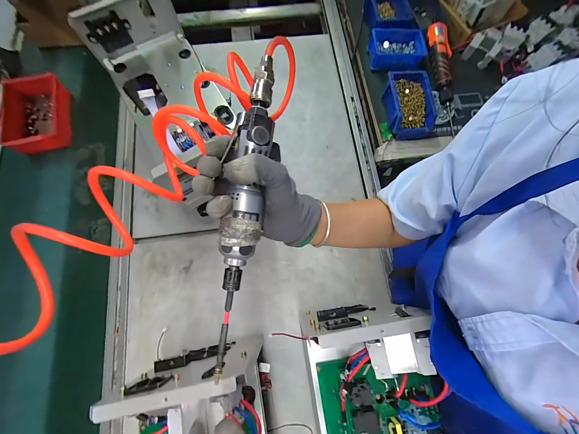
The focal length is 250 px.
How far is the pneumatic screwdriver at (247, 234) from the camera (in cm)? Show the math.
Opposite edges: (267, 55), (218, 378)
Physical size across the line of sight ≈ 33.4 cm
Apparent size = √((267 − 218)² + (378 − 55)²) = 327 px
Depth = focal length × physical size ÷ apparent size = 250 × 33.4 ÷ 327 = 25.5 cm
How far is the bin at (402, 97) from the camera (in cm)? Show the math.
Opposite edges: (409, 70), (409, 140)
Physical size across the line of sight ≈ 18.2 cm
Apparent size = 140 − 70 = 70 px
Depth = focal length × physical size ÷ apparent size = 250 × 18.2 ÷ 70 = 65.0 cm
